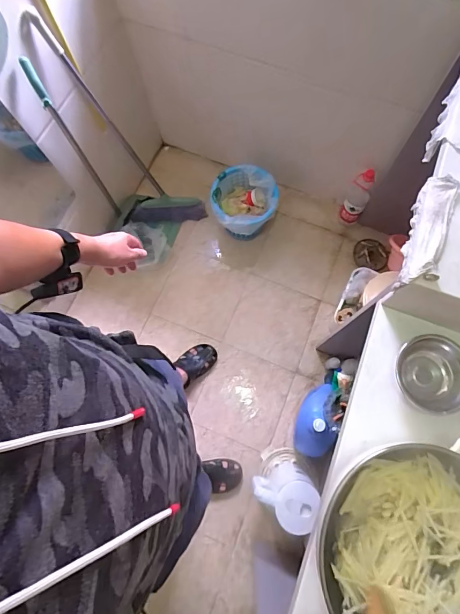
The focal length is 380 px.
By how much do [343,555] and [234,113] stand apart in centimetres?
132.3

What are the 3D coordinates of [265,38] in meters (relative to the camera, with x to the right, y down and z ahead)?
(0.114, -0.837, 1.104)

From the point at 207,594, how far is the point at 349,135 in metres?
1.60

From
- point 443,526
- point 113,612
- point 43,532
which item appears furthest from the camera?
point 443,526

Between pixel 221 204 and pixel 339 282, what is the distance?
57.8cm

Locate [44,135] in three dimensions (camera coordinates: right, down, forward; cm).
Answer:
(-46.1, -43.7, 95.5)

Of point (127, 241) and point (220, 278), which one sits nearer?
point (127, 241)

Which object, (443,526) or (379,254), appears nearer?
(443,526)

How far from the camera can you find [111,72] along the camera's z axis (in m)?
1.26

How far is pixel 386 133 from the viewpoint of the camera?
3.781 feet

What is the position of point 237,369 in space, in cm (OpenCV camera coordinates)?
(3.7, 22.2, 143.5)

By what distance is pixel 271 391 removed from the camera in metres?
1.42

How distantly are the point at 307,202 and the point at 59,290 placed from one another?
1175 millimetres

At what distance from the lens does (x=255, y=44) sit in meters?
1.09

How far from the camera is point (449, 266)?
0.56 meters

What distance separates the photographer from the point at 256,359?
1440 millimetres

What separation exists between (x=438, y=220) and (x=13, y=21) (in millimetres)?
901

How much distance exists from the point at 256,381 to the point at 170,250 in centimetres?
59.0

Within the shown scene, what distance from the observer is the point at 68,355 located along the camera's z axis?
0.34m

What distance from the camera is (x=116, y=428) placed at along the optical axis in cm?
34.9

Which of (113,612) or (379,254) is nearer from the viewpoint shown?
(113,612)

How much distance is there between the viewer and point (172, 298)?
4.765 feet

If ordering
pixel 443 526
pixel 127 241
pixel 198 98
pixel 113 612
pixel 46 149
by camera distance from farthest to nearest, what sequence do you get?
pixel 198 98 → pixel 46 149 → pixel 127 241 → pixel 443 526 → pixel 113 612
